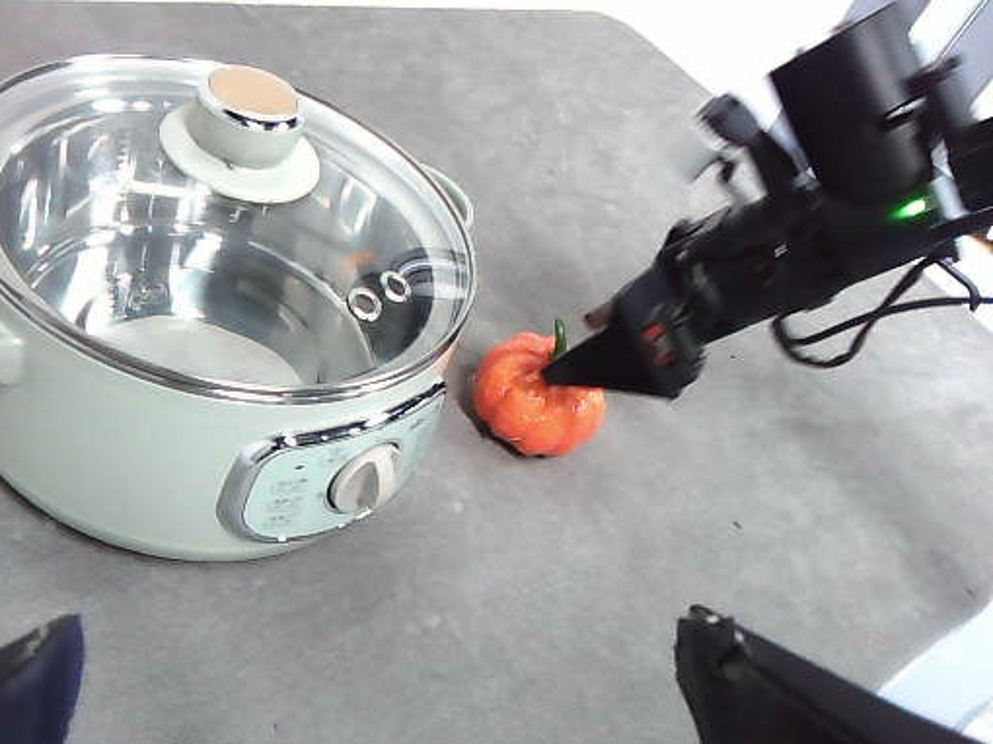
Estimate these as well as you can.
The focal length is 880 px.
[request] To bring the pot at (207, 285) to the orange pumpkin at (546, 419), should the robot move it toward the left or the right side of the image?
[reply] Right.
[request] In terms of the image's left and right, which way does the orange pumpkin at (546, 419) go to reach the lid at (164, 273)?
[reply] Left.
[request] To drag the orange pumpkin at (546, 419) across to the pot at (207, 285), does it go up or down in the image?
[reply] Up.
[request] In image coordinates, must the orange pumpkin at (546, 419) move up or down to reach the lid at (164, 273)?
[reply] Up.
